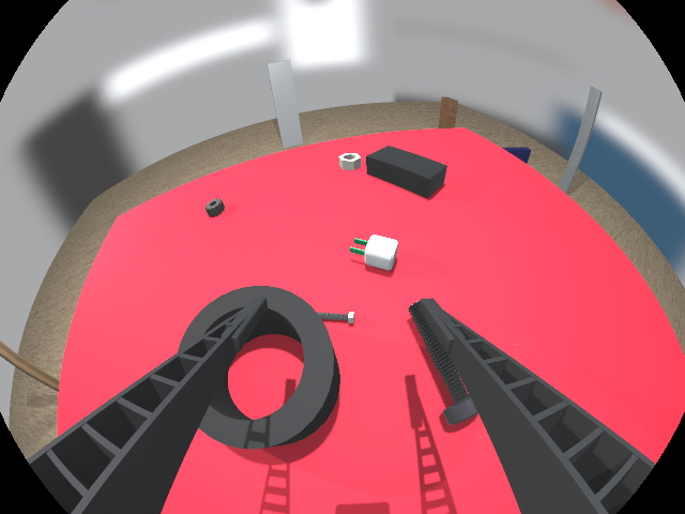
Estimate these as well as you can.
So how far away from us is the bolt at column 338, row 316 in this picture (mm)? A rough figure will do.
186 mm
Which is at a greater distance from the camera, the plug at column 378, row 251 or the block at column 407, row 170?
the block
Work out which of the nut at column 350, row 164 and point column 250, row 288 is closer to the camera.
point column 250, row 288
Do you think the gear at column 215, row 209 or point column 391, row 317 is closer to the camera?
point column 391, row 317
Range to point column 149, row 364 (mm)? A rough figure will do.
160 mm
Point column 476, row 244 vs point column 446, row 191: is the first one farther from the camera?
no
